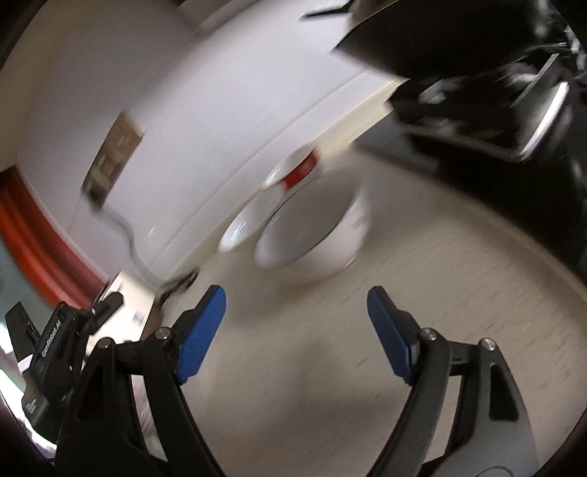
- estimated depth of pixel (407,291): 15 cm
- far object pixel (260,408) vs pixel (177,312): pixel (177,312)
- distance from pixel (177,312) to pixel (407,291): 45 cm
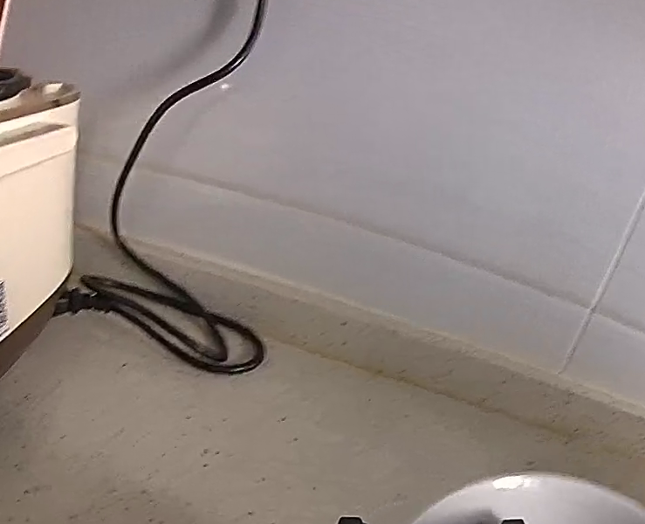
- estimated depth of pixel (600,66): 28 cm
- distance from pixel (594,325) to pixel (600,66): 17 cm
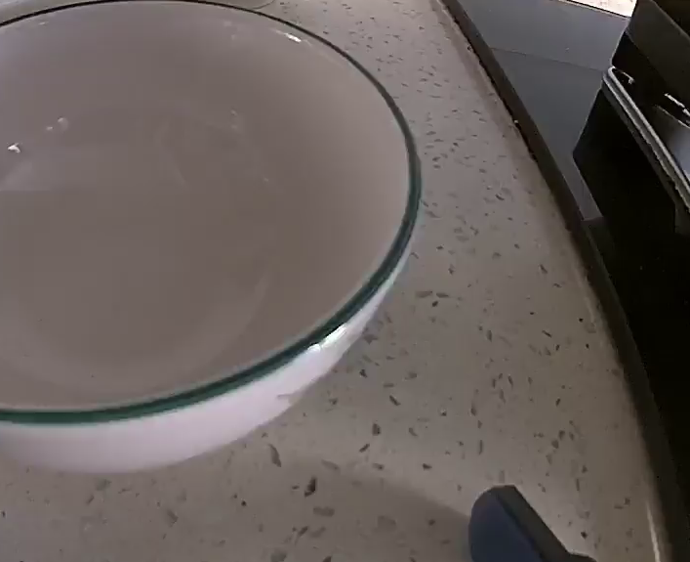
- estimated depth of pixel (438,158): 20 cm
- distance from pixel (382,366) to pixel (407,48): 16 cm
